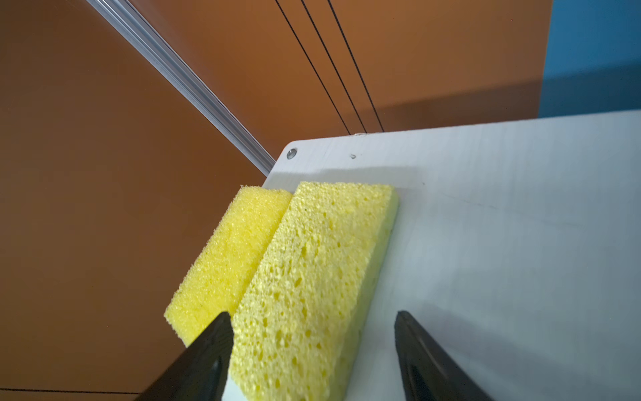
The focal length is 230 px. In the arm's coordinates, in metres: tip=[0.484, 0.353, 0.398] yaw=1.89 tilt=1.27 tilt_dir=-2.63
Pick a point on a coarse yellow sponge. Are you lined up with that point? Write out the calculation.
Coarse yellow sponge: pixel (312, 277)
Where the gripper would land if it went straight down: (327, 330)
Offset right in the picture: about -0.007 m
Offset up in the picture: about 0.026 m
Picture right, in the arm's axes = (cos(yaw), sin(yaw)) = (cos(1.89), sin(1.89)) = (-0.314, 0.949)
Picture up, in the arm's axes = (-sin(yaw), cos(yaw)) = (-0.949, -0.314)
Move = offset right * picture right + offset up * picture up = -0.007 * (-0.314, 0.949) + 0.026 * (-0.949, -0.314) = (-0.022, -0.015) m
Target = tip + move = (0.484, 0.353) + (-0.022, -0.015) = (0.462, 0.338) m
Distance to move = sqrt((-0.022)^2 + (-0.015)^2) = 0.027 m
Lined up (within 0.02 m)? 0.027 >= 0.02, so no
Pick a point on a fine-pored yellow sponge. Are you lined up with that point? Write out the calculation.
Fine-pored yellow sponge: pixel (229, 256)
Where the gripper would land if it went straight down: (327, 330)
Offset right in the picture: about -0.077 m
Offset up in the picture: about 0.056 m
Picture right, in the arm's axes = (cos(yaw), sin(yaw)) = (cos(1.89), sin(1.89)) = (-0.314, 0.949)
Picture up, in the arm's axes = (-sin(yaw), cos(yaw)) = (-0.949, -0.314)
Move = offset right * picture right + offset up * picture up = -0.077 * (-0.314, 0.949) + 0.056 * (-0.949, -0.314) = (-0.029, -0.091) m
Target = tip + move = (0.484, 0.353) + (-0.029, -0.091) = (0.455, 0.262) m
Distance to move = sqrt((-0.029)^2 + (-0.091)^2) = 0.096 m
Lined up (within 0.02 m)? 0.096 >= 0.02, so no
